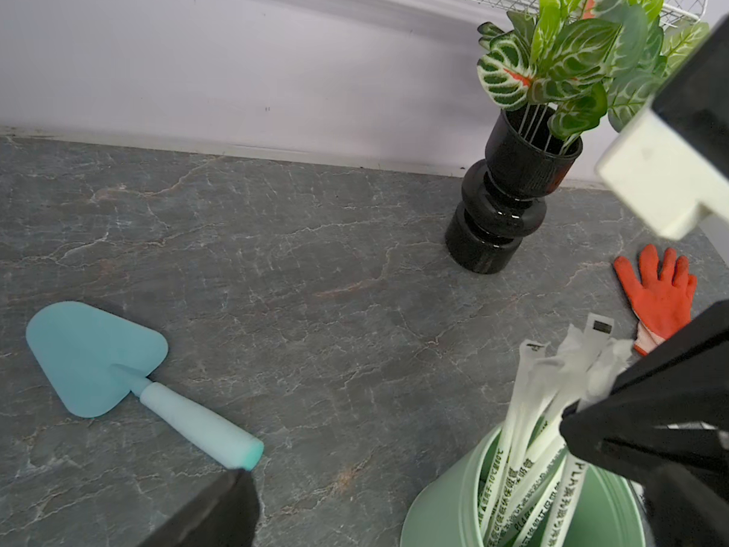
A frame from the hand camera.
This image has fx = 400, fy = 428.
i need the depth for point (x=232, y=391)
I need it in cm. Maybe 38.0 cm.
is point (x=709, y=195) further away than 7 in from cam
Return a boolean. False
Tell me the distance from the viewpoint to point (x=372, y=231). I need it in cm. Its depth is about 50.9 cm.
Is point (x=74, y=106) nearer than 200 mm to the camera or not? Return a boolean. False
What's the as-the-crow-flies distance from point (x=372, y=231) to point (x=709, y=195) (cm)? They're about 43.8 cm apart.
